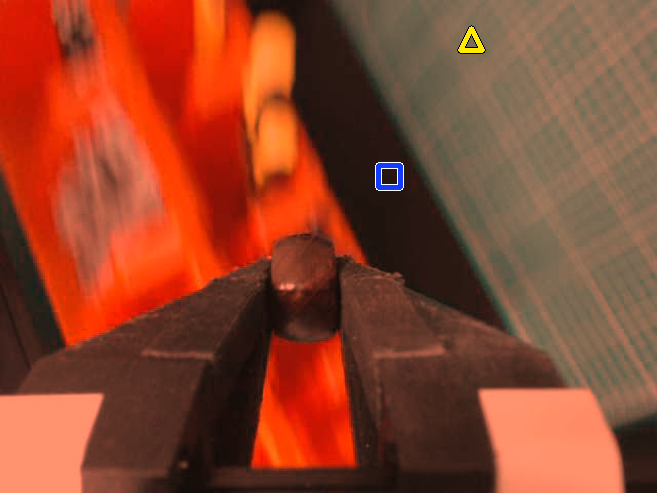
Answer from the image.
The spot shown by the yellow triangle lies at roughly 521 millimetres from the camera.
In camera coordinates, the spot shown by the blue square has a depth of 635 millimetres.
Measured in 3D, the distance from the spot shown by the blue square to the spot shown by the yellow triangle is 159 millimetres.
